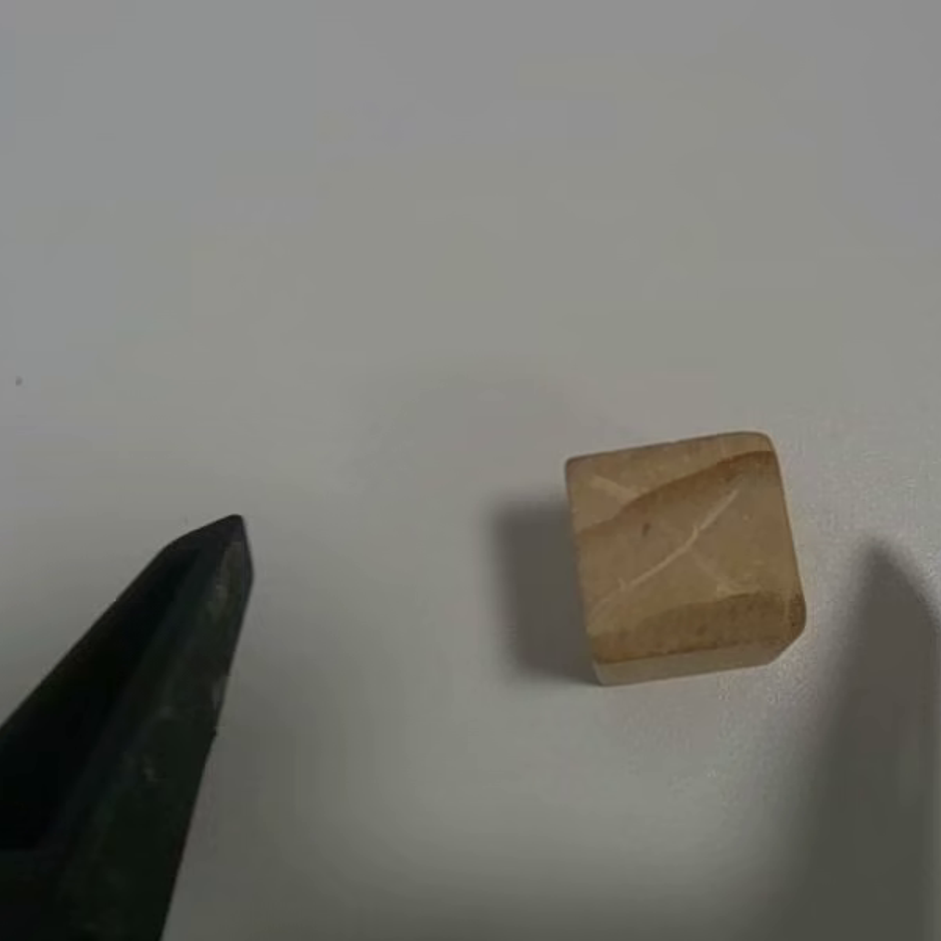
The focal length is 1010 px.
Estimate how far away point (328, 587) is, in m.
0.149
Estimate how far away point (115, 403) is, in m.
0.160
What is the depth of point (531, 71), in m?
0.165
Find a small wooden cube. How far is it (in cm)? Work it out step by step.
Location: (683, 558)
Endpoints: (576, 575), (793, 541)
Span in the image = sqrt((793 - 576)^2 + (575 - 541)^2) = 220 px
True span: about 2.5 cm
Distance = focal length * true span / span in the image = 1010 * 2.5 / 220 = 11.5 cm
